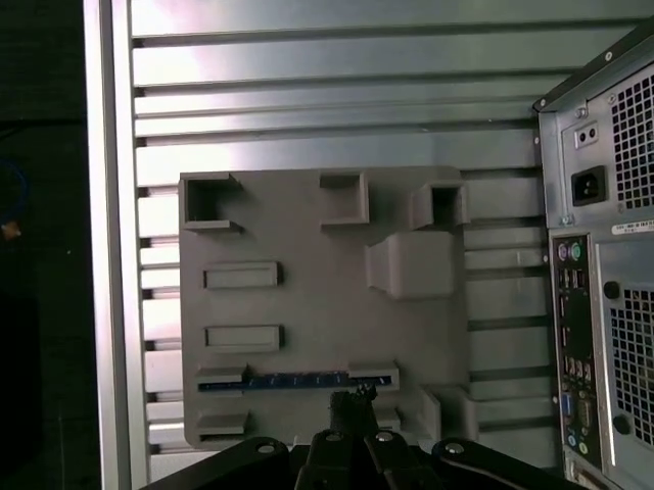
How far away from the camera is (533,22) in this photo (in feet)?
1.061

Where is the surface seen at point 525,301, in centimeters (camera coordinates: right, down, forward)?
(15.7, 4.0, 31.6)

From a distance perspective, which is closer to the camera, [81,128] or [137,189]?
[137,189]

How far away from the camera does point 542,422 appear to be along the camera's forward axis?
0.314 m

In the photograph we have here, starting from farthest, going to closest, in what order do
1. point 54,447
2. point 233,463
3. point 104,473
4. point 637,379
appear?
1. point 54,447
2. point 104,473
3. point 637,379
4. point 233,463

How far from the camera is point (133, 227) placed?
12.21 inches

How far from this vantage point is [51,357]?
3.540ft

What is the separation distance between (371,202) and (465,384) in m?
0.156

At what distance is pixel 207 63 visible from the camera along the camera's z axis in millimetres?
316

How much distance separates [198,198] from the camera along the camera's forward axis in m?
0.291

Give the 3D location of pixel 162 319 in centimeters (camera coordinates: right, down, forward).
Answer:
(-12.4, 5.2, 30.9)

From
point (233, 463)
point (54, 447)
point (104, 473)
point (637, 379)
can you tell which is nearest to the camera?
point (233, 463)

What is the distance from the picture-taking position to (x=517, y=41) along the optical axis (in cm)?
32.2

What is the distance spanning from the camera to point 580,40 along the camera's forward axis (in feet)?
1.062

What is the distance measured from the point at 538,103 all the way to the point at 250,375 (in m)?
0.301

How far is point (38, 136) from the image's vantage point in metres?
1.104

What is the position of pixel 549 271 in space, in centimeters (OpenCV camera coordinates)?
(17.7, 1.6, 31.8)

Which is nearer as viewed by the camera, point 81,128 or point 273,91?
point 273,91

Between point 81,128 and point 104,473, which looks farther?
point 81,128

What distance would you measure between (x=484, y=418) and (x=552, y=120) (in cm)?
23.6

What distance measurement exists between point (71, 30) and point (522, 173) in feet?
4.293

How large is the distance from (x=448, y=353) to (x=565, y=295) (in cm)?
9.4
